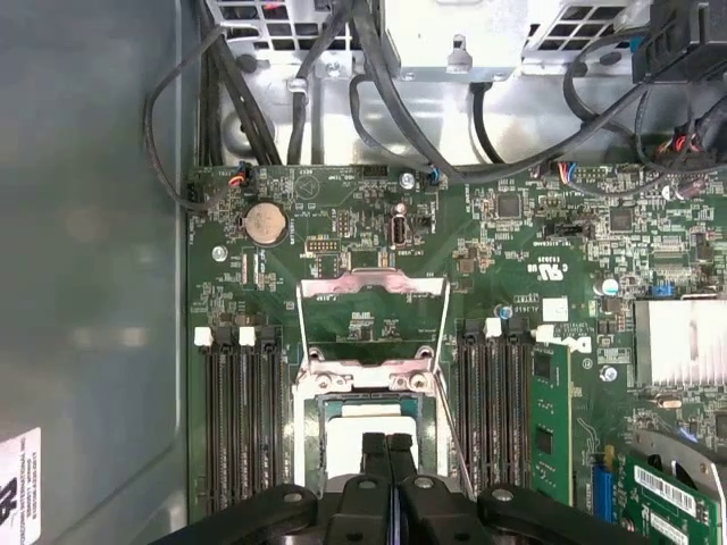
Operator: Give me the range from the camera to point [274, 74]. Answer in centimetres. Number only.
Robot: 24.7
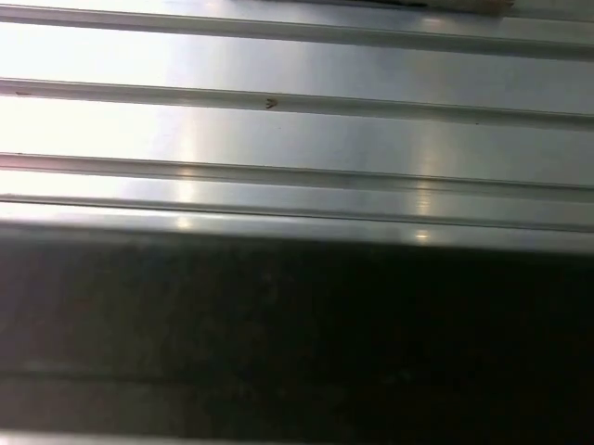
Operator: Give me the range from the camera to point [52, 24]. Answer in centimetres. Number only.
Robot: 19.5
